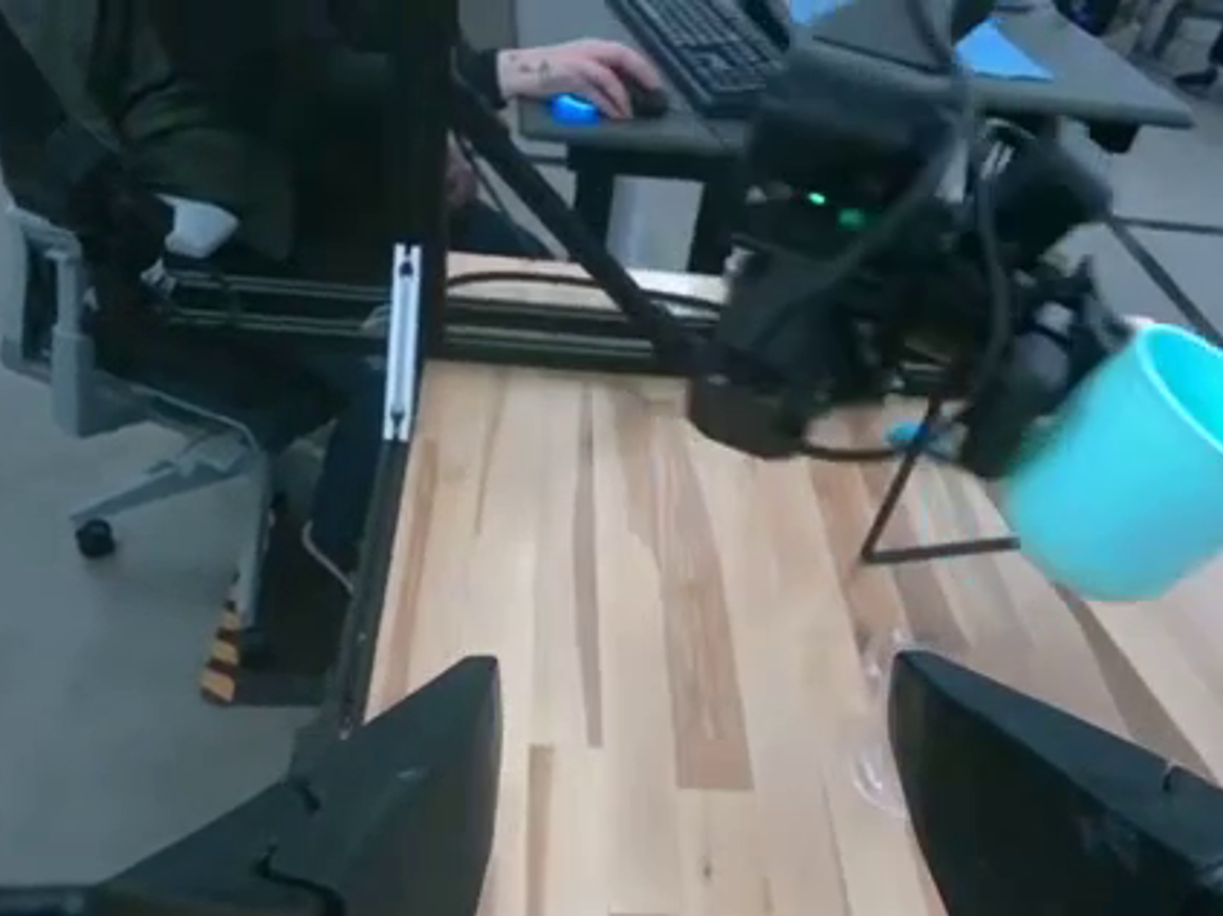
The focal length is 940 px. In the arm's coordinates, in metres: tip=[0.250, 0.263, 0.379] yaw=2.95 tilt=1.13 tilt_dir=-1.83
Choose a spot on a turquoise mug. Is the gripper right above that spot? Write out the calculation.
Turquoise mug: pixel (1172, 458)
Where the gripper would land: below the picture
Error right in the picture ≈ 0.212 m
Error up in the picture ≈ 0.190 m
Picture right, in the arm's axes = (cos(yaw), sin(yaw)) = (cos(2.95), sin(2.95)) = (-0.982, 0.190)
Picture up, in the arm's axes = (-sin(yaw), cos(yaw)) = (-0.190, -0.982)
Move = error right × picture right + error up × picture up = 0.212 × (-0.982, 0.190) + 0.190 × (-0.190, -0.982) = (-0.244, -0.146) m
Target = tip + move = (0.250, 0.263) + (-0.244, -0.146) = (0.006, 0.117) m
Length of the move = √((-0.244)² + (-0.146)²) = 0.284 m
Lined up (within 0.02 m)? 0.284 ≥ 0.02, so no
